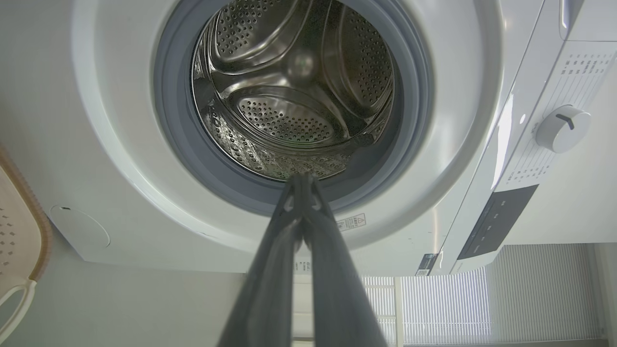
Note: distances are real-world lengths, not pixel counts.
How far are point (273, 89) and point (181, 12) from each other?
0.432 meters

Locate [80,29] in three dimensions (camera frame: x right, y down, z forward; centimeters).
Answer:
(-24.9, -15.7, 23.9)

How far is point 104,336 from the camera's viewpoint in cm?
55.1

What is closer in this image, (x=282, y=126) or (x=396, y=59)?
(x=396, y=59)

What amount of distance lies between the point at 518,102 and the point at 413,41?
0.482 feet

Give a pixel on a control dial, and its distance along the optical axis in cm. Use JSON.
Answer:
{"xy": [562, 129], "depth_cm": 26.9}

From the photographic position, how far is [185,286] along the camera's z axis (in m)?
0.912

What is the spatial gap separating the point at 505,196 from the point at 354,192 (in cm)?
22.7

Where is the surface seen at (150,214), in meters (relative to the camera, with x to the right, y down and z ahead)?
(-0.259, 0.068, 0.386)

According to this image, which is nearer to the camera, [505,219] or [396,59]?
[396,59]

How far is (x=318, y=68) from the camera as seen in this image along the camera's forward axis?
625 millimetres

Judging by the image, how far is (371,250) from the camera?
0.412m

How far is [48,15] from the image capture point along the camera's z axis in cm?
22.5

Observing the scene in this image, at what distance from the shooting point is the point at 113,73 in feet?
0.913

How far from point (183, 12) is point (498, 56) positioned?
1.099 ft

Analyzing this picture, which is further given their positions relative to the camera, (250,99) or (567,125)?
(250,99)

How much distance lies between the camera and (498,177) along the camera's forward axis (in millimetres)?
329

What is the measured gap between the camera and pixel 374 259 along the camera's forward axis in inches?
16.74
